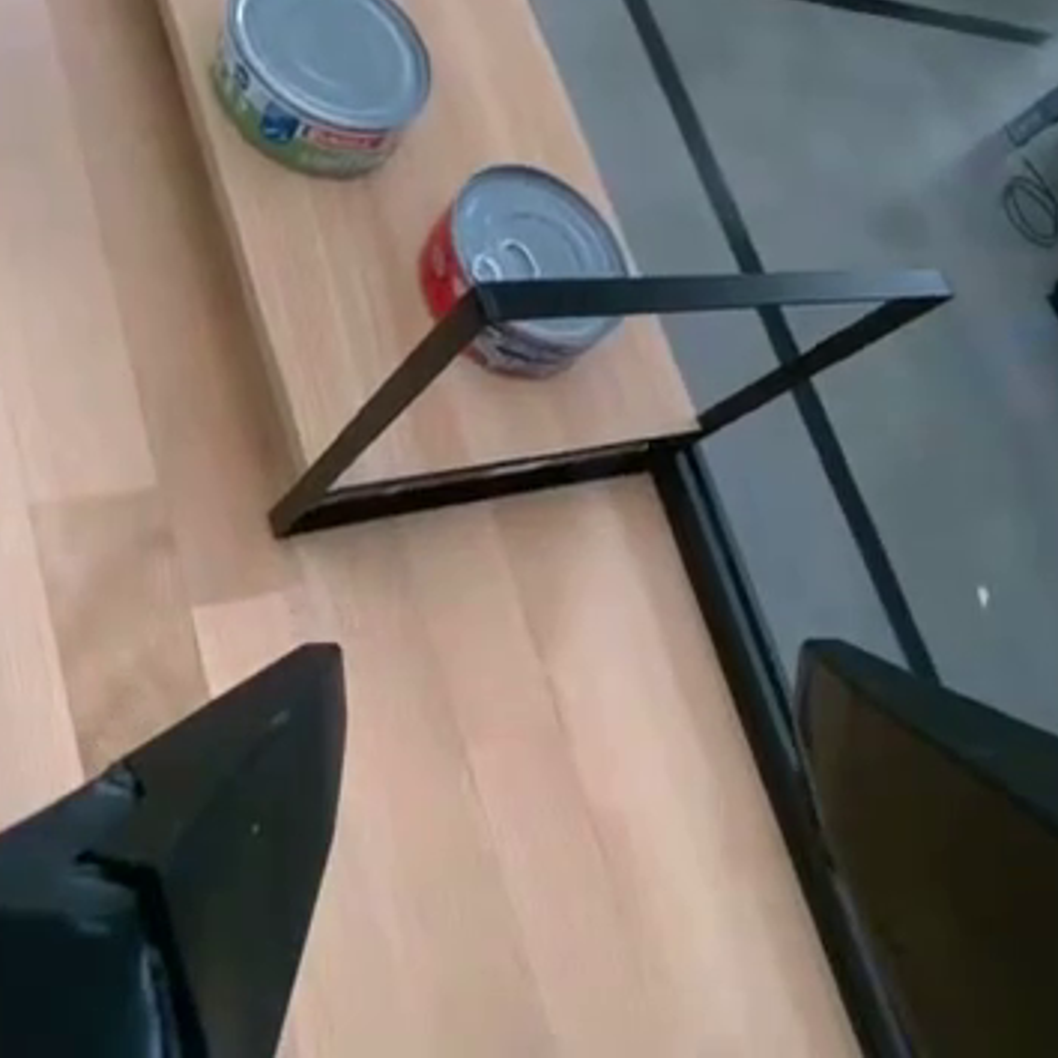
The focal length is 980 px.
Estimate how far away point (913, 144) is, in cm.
254.6
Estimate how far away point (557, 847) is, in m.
0.401
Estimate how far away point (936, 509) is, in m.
2.039
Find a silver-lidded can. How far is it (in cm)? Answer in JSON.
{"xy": [324, 67], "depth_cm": 38.0}
